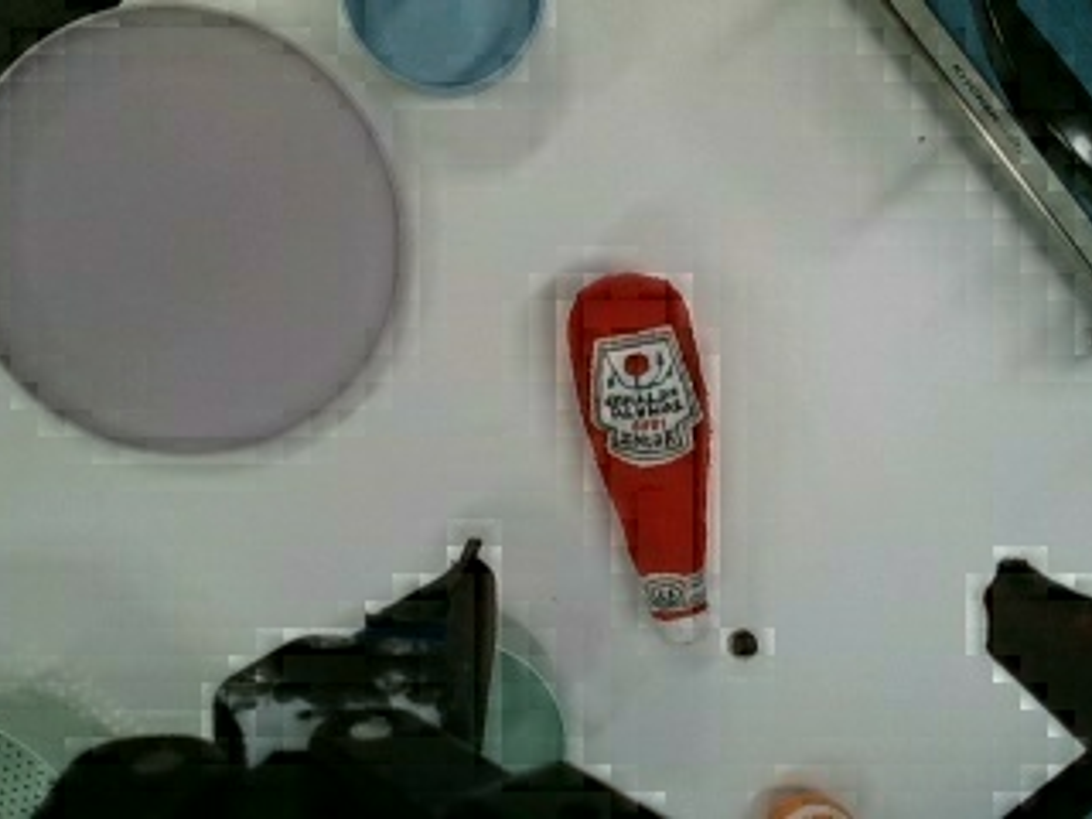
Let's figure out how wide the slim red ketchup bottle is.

about 5.9 cm

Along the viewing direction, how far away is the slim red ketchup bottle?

about 55.4 cm

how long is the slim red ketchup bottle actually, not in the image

about 20.9 cm

